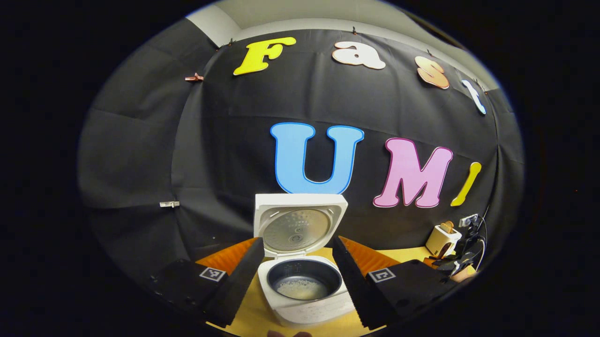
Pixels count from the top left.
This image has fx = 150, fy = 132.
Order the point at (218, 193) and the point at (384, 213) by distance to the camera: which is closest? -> Weighing the point at (218, 193) against the point at (384, 213) for camera distance, the nearer is the point at (384, 213).
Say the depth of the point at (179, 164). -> By my estimate, the point at (179, 164) is 54.7 centimeters from the camera.
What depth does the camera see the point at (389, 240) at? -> The camera is separated from the point at (389, 240) by 58.1 centimeters.
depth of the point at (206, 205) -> The point at (206, 205) has a depth from the camera of 63.9 centimeters.
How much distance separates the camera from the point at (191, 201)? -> The estimated depth of the point at (191, 201) from the camera is 59.3 centimeters.
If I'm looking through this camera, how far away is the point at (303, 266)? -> The distance from the camera to the point at (303, 266) is 40.4 centimeters.
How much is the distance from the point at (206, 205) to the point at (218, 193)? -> The 3D distance between the point at (206, 205) and the point at (218, 193) comes to 10.5 centimeters.
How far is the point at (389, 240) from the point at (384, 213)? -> The actual distance between the point at (389, 240) and the point at (384, 213) is close to 21.5 centimeters.
